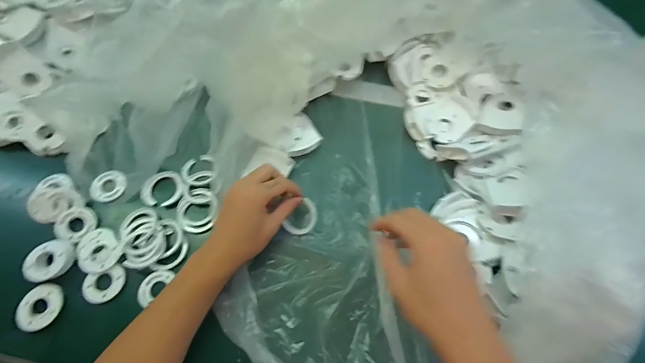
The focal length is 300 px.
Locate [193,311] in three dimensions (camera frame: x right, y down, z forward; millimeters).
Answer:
(-135, 135, 317)

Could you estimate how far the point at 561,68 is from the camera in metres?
0.42

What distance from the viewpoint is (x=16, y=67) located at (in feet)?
1.47

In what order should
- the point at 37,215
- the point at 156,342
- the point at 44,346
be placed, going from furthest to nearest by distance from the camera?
the point at 37,215 > the point at 44,346 > the point at 156,342

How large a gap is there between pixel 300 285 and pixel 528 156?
33.0cm

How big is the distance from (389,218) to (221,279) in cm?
19.3

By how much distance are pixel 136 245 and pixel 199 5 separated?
1.184ft

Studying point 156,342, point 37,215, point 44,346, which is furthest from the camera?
point 37,215

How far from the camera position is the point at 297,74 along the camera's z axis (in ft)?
1.48

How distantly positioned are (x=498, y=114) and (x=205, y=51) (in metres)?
0.47

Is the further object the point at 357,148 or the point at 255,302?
the point at 357,148

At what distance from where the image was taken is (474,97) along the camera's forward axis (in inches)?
19.46

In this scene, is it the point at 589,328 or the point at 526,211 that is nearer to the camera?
the point at 589,328

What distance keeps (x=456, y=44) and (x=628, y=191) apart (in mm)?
294

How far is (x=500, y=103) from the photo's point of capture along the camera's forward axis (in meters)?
0.48

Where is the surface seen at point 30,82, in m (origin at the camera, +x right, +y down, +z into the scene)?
(-0.433, -0.147, 0.452)

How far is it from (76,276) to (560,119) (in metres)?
0.62

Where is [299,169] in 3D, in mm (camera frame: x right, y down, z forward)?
(-33, -17, 441)

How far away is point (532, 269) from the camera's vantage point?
1.075ft

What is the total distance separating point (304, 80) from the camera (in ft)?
1.50

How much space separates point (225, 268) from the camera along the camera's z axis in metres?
0.33

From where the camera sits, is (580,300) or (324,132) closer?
(580,300)

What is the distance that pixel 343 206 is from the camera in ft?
1.37
